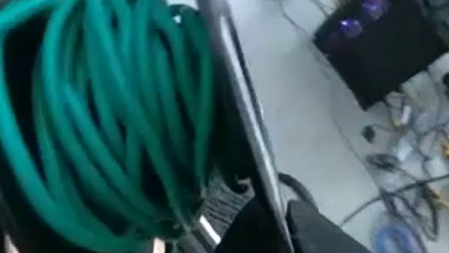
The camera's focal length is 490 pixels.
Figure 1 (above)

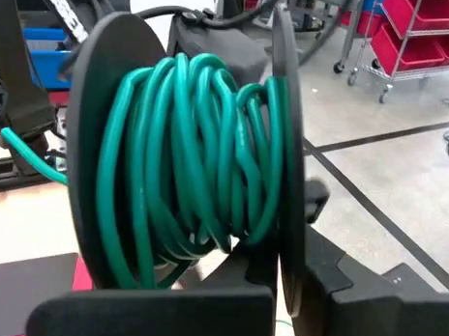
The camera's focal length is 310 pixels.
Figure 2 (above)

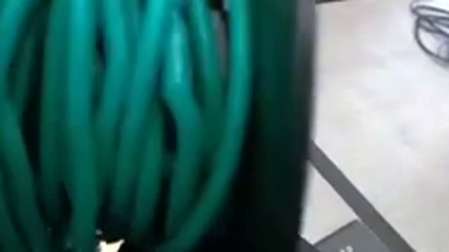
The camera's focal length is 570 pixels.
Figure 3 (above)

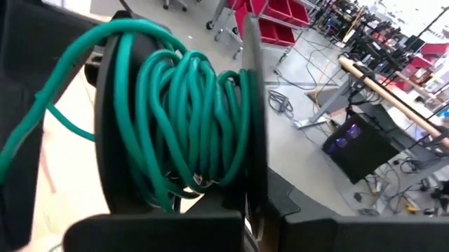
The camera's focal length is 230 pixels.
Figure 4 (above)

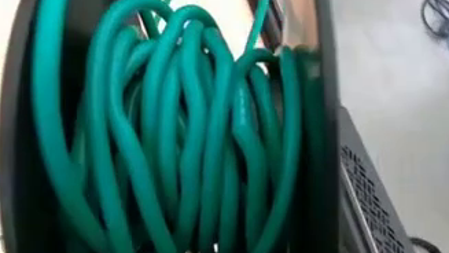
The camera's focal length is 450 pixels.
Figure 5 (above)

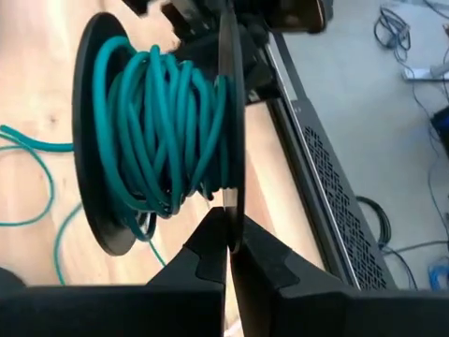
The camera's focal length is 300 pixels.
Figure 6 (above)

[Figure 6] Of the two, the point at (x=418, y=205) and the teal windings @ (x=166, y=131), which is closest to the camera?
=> teal windings @ (x=166, y=131)
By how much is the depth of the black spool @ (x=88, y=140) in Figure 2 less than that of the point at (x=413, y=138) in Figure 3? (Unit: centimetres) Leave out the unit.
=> 182.2
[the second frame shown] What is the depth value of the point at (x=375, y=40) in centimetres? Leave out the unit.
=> 275.0
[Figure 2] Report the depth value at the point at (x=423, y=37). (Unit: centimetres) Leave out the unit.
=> 263.8
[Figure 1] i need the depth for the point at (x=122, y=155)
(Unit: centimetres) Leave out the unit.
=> 9.1
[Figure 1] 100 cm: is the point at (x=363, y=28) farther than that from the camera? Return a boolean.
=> true
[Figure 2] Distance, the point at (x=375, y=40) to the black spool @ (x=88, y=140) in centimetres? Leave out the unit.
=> 324.2
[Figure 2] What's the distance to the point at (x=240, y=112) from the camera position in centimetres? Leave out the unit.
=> 8.7
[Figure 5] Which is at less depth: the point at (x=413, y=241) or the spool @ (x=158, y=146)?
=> spool @ (x=158, y=146)
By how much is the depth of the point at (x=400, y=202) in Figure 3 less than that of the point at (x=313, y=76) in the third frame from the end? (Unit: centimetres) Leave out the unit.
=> 223.5
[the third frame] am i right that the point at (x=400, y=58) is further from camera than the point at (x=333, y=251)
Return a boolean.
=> true
